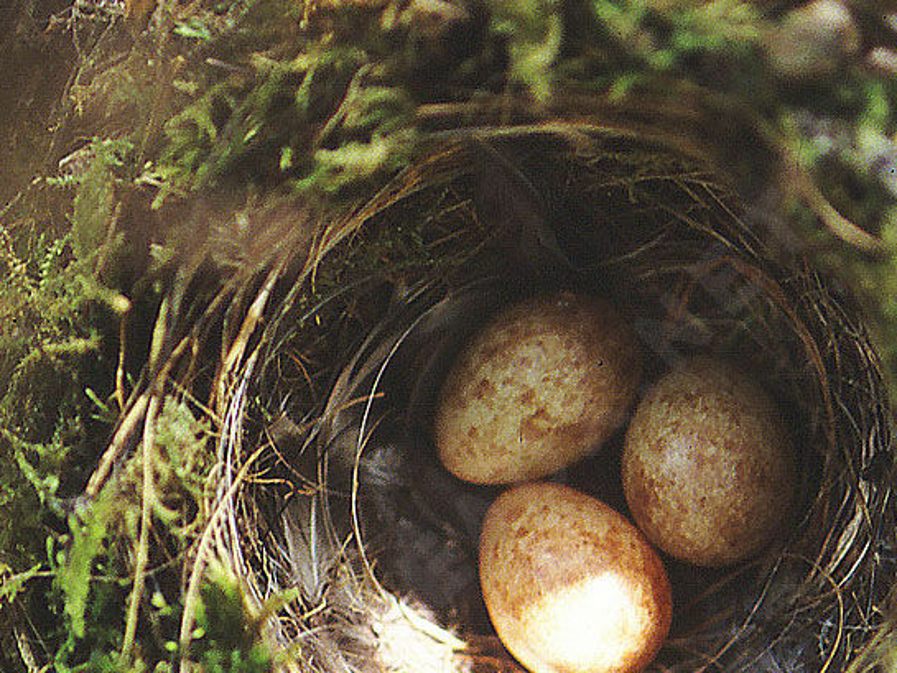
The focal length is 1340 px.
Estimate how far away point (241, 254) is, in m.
0.103
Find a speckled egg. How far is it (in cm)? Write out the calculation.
Pixel: (708, 464)
Edges: (697, 356), (718, 565)
Apparent span = √((718 − 697)² + (565 − 356)²) = 210 px
Actual span ≈ 1.9 cm
Depth = focal length × actual span / apparent span = 1340 × 1.9 / 210 = 12.1 cm
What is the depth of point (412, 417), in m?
0.129
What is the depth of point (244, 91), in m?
0.101
